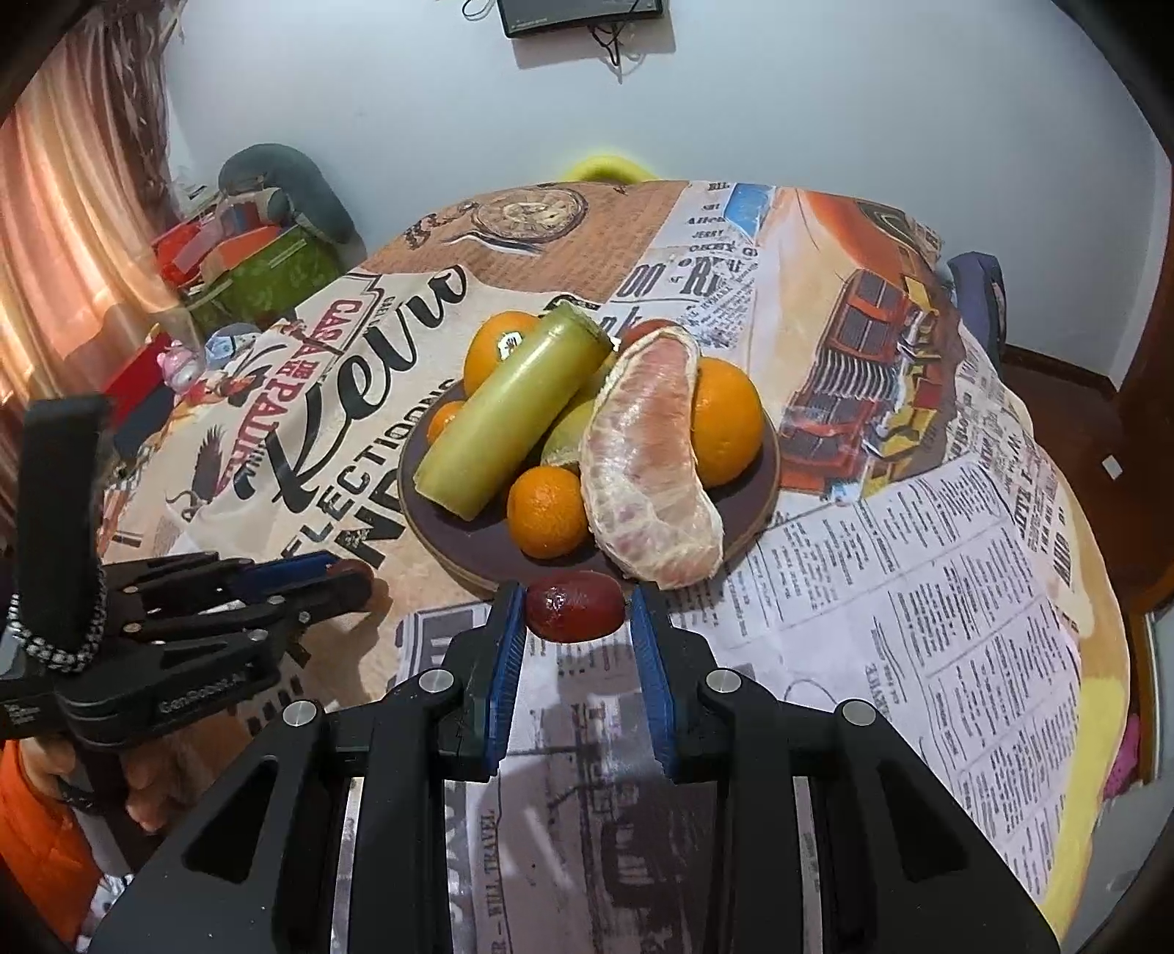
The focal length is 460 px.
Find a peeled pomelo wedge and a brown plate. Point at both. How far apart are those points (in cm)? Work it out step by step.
Peeled pomelo wedge: pixel (654, 518), depth ~ 15.6 cm
Brown plate: pixel (478, 551), depth ~ 18.8 cm
Offset across the image ~ 7.0 cm
Depth offset = 18.8 - 15.6 = 3.2 cm
Straight-line distance = sqrt(offset across the image**2 + depth offset**2) = sqrt(7.0**2 + 3.2**2) = 7.7 cm
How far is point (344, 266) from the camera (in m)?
1.375
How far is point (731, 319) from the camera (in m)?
0.292
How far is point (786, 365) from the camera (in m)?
0.252
